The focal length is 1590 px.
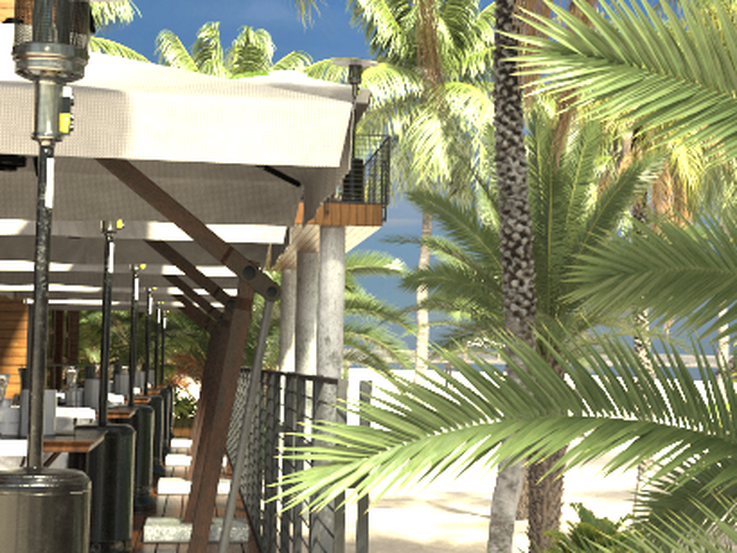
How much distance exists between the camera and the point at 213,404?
9.57m

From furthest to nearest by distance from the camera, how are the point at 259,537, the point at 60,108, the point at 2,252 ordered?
the point at 2,252, the point at 259,537, the point at 60,108

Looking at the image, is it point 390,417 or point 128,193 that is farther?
point 128,193

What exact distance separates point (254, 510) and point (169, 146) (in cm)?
553

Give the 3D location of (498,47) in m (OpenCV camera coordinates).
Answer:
(1.62, -2.84, 19.64)

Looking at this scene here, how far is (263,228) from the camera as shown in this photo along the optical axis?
849 cm

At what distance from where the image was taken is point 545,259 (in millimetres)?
20480

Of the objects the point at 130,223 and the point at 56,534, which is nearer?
the point at 56,534

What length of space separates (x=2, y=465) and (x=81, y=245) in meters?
5.72

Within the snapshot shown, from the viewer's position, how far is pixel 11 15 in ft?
72.4

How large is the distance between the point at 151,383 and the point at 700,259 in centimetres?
1484

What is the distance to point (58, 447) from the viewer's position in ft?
18.6

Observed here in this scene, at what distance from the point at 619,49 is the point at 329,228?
19.5m

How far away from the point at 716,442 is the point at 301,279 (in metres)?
24.4

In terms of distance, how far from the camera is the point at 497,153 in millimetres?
21521

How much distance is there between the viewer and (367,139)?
51684 millimetres

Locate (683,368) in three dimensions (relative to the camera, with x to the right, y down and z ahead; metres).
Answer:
(0.84, 0.25, 4.21)

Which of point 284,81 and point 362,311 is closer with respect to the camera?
point 284,81

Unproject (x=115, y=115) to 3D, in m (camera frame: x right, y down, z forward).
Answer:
(-0.78, -0.50, 5.08)

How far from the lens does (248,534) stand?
384 inches

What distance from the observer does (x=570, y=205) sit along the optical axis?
849 inches

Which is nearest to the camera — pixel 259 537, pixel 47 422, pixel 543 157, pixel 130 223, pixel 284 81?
pixel 47 422

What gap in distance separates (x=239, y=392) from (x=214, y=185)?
6.49m
